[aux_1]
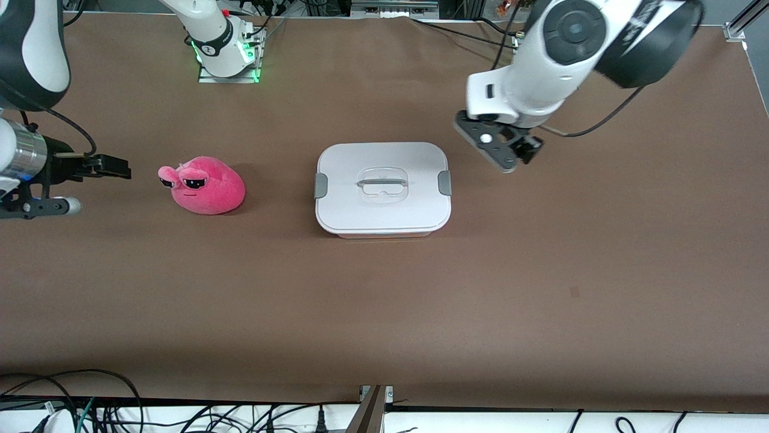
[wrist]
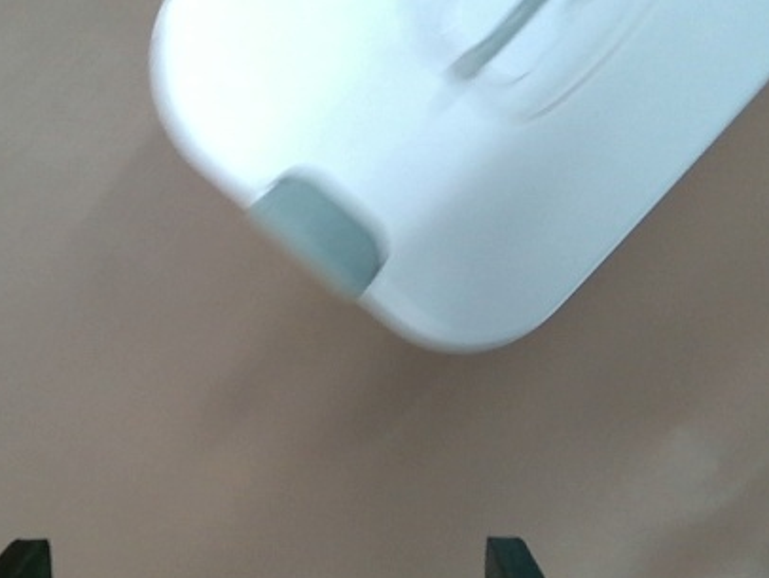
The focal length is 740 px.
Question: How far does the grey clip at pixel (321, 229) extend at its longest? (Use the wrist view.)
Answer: 62 millimetres.

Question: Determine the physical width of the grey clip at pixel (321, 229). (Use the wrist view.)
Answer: 31 millimetres.

